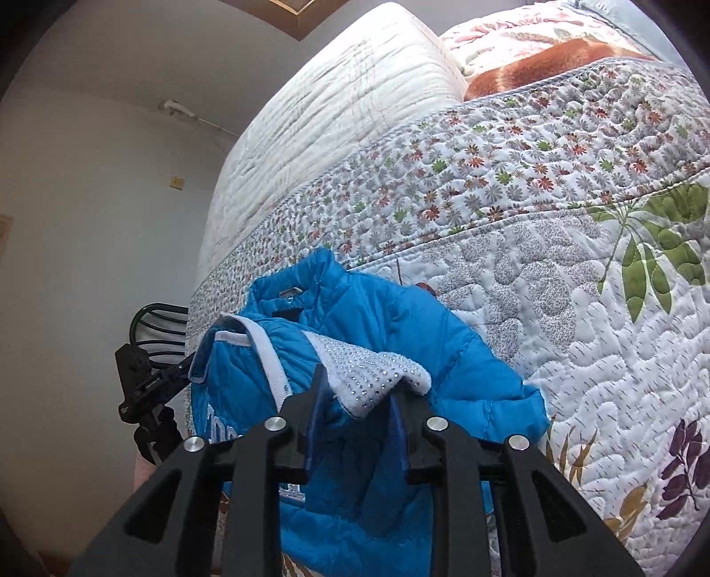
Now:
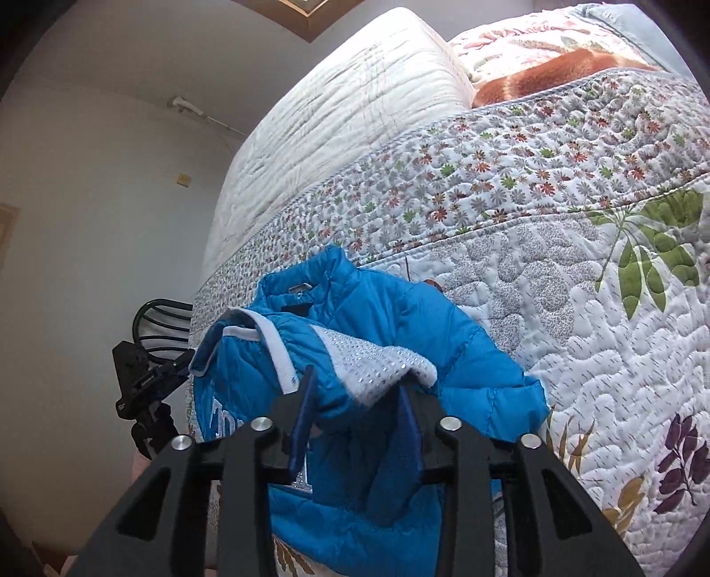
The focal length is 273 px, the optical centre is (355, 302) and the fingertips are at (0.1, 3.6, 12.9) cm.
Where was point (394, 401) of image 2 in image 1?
[386, 409]
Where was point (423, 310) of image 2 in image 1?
[415, 315]
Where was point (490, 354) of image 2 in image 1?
[486, 363]
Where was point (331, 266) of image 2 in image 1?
[320, 270]
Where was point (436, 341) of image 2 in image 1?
[430, 349]
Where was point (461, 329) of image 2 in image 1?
[455, 336]
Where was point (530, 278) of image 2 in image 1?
[528, 280]
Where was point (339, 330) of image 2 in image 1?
[331, 336]
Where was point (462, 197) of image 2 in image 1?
[455, 195]
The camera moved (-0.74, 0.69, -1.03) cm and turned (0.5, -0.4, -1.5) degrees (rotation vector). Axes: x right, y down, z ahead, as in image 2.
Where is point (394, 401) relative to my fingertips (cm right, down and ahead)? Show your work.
Match in image 1: (386, 409)
Lens distortion: too large to triangulate
Depth ≈ 12.1 cm
Right of the camera ≈ 1.8 cm
Down from the camera ≈ 4.6 cm
From the fingertips = (right, down, depth) − fingertips = (1.8, 4.6, 12.1) − (0.1, 3.6, 12.9) = (1.7, 1.0, -0.8) cm
Would the fingertips close on that exact spot? yes
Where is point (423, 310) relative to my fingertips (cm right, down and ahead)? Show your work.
Match in image 1: (415, 315)
Lens distortion: small
Without the rotation = (415, 315) rotated by (-0.5, 0.4, 1.5) degrees = (417, 319)
Parallax in y = 319 − 310 = 9 px, too small to triangulate
Depth ≈ 19.7 cm
Right of the camera = (x − centre x) × depth / focal length = (423 − 355) × 19.7 / 273 = 4.9 cm
Down from the camera = (y − centre y) × depth / focal length = (310 − 302) × 19.7 / 273 = 0.6 cm
From the fingertips = (right, down, depth) − fingertips = (4.9, 0.6, 19.7) − (0.1, 3.6, 12.9) = (4.8, -3.0, 6.8) cm
Would the fingertips close on that exact spot? no
